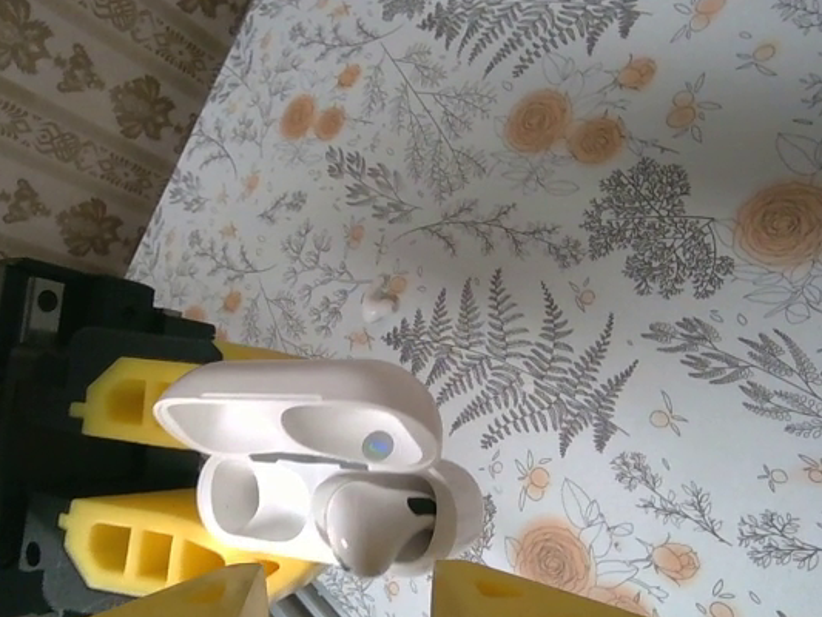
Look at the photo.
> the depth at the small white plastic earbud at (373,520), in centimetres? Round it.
11 cm
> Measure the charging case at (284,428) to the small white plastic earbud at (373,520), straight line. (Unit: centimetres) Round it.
2 cm
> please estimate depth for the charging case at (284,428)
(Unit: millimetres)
110 mm
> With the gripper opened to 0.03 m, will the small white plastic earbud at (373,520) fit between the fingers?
yep
